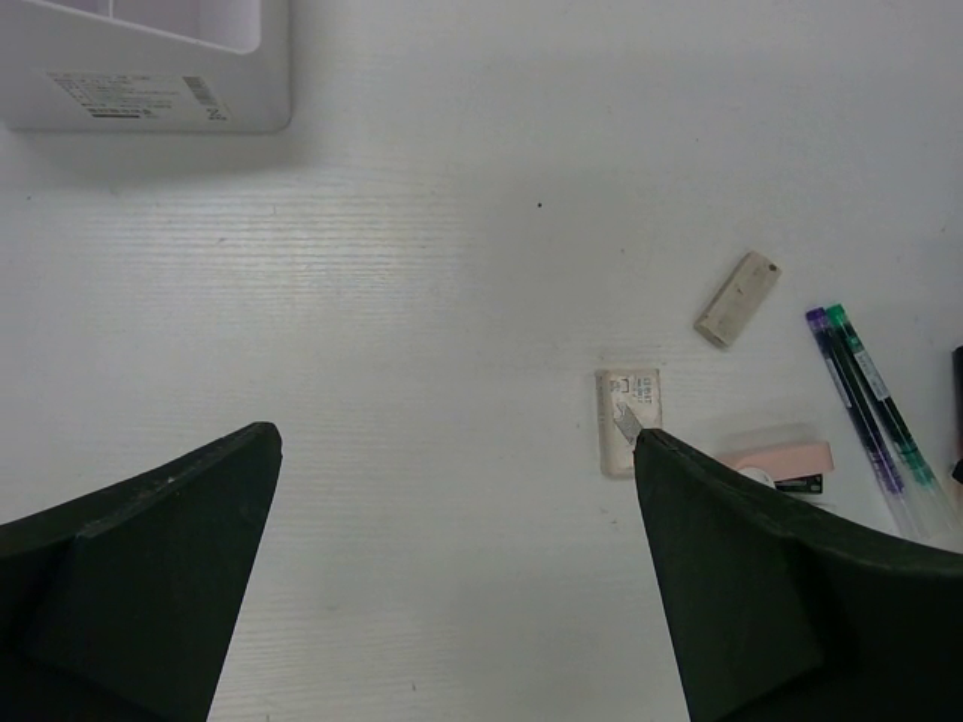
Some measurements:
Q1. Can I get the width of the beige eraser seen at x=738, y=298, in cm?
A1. Close to 2.4 cm.

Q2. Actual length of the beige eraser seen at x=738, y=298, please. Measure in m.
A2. Around 0.057 m long.

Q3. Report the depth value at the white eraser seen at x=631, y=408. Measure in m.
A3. Depth: 0.300 m.

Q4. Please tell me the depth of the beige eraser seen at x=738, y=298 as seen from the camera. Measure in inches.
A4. About 12.4 in from the camera.

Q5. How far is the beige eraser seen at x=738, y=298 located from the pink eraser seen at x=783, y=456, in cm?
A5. Approximately 8.6 cm.

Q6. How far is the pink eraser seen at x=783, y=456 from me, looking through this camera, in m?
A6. Roughly 0.299 m from the viewpoint.

